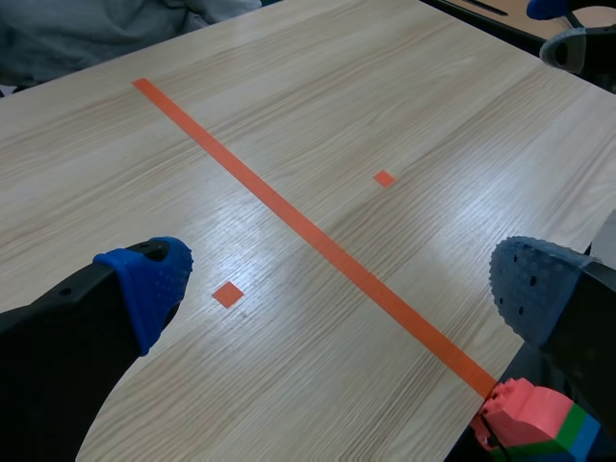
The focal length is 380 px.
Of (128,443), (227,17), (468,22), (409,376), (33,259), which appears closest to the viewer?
(128,443)

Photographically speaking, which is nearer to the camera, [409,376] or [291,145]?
[409,376]

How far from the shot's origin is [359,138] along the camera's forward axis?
46.9 centimetres

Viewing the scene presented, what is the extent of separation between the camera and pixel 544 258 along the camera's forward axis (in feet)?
0.283

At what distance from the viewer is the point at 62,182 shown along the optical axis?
39.0cm

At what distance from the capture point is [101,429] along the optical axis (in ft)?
0.871

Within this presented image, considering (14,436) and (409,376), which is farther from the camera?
(409,376)

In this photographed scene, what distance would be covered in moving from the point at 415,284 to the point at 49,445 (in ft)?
1.060

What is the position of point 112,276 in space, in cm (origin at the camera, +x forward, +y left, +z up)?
(8.2, 4.3, -0.8)

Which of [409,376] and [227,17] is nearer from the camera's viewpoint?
[409,376]

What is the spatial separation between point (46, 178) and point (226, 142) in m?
0.192

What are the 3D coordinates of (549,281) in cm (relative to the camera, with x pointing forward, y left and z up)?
(8.5, -5.4, -1.0)

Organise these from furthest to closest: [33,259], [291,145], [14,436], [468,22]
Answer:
[468,22], [291,145], [33,259], [14,436]

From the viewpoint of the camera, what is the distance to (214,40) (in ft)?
1.868

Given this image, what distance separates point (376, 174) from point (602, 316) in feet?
1.222

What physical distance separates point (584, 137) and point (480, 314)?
342 mm

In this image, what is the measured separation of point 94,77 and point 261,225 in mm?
330

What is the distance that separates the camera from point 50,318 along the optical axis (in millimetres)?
66

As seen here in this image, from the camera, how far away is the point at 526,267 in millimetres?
92

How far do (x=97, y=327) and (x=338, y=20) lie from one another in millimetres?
689

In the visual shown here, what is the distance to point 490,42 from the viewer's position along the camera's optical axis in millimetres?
636

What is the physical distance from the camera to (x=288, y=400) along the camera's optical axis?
11.30 inches

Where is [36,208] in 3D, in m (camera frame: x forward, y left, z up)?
(0.369, 0.272, 0.031)
